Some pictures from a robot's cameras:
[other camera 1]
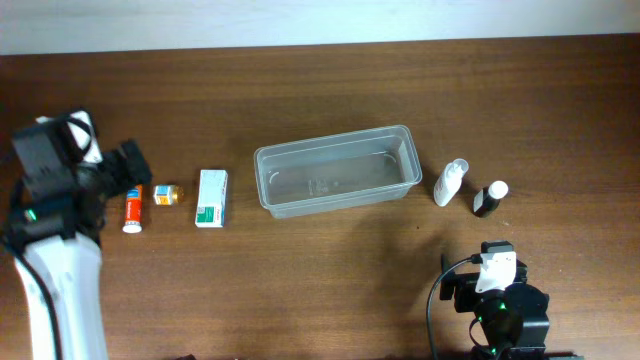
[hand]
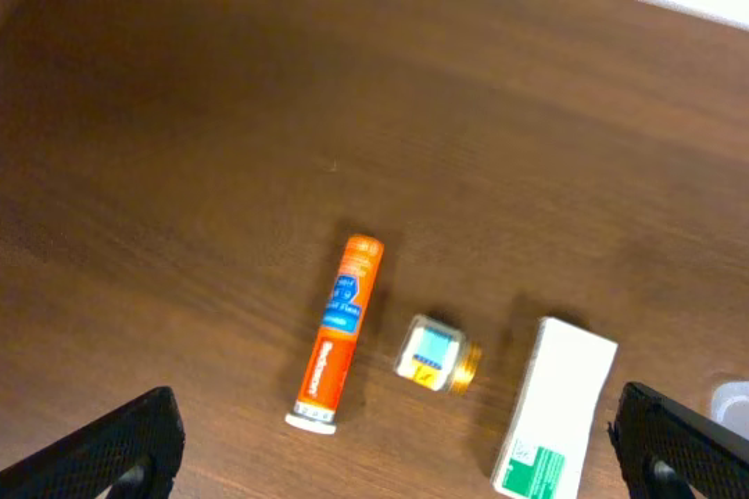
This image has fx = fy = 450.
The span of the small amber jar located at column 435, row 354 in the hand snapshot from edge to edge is 5.1 centimetres.
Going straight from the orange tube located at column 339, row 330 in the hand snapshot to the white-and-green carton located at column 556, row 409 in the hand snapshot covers 15.7 centimetres.
